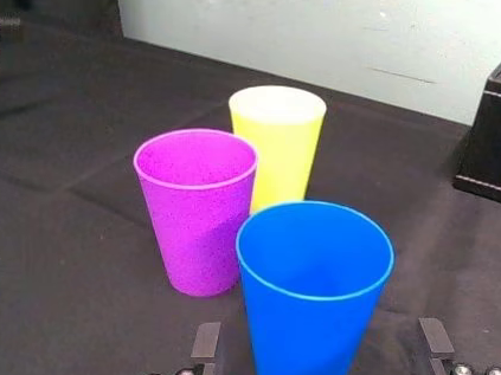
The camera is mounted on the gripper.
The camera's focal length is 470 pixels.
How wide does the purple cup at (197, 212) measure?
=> The purple cup at (197, 212) measures 5.5 cm across.
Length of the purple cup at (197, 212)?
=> The object referred to as the purple cup at (197, 212) is roughly 9.3 cm long.
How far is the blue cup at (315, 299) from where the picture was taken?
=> The blue cup at (315, 299) sits 16.1 cm from the camera.
